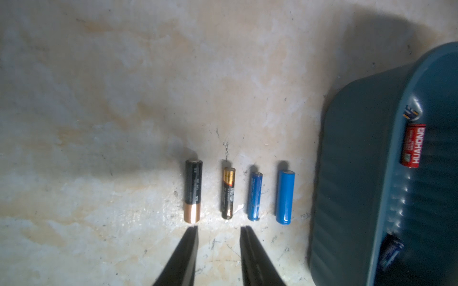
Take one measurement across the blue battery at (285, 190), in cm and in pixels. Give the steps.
Actual size ≈ 5.0 cm
Edge pixels: (282, 224), (287, 170)
Apparent size = sqrt((287 - 282)^2 + (224 - 170)^2) = 54 px
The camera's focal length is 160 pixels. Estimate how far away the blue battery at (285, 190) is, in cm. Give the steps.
Depth = focal length * actual size / apparent size = 160 * 5.0 / 54 = 14.8 cm
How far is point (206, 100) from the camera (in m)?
0.13
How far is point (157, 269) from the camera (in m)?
0.14
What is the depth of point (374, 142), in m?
0.11
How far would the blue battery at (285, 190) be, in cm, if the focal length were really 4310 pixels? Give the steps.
Depth = focal length * actual size / apparent size = 4310 * 5.0 / 54 = 399.1 cm
